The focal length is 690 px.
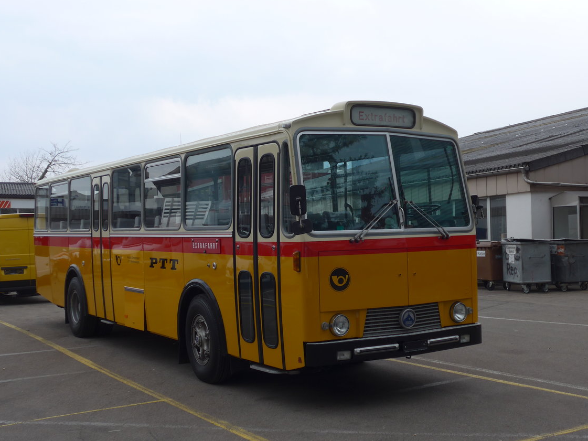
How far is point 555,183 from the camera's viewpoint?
19.9 metres

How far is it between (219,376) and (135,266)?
2.69 meters

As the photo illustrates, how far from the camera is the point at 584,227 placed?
832 inches

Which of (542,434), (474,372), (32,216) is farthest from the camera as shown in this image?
(32,216)

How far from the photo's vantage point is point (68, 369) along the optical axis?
366 inches

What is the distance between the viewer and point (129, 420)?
6674 millimetres

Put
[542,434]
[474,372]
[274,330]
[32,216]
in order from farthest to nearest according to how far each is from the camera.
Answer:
[32,216] → [474,372] → [274,330] → [542,434]

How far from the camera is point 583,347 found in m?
9.99

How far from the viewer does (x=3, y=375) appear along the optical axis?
9.08 meters

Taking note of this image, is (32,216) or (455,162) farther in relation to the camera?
(32,216)

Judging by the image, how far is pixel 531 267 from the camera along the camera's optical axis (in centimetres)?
1823

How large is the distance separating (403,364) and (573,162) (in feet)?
45.3

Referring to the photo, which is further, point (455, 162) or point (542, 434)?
point (455, 162)

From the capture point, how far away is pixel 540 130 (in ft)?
98.1

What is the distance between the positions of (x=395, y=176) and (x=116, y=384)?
423 cm

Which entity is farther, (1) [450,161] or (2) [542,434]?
(1) [450,161]

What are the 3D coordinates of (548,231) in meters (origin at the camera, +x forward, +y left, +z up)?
(20.13, -7.49, -0.32)

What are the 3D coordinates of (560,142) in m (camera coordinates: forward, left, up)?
(24.02, -9.35, 2.74)

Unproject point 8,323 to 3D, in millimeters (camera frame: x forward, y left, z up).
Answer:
(14406, 5997, -2172)

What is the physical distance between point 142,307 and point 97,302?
6.64 ft

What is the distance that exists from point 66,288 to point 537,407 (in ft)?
28.9

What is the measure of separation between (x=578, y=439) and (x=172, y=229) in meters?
5.29

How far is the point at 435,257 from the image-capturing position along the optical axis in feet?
23.5
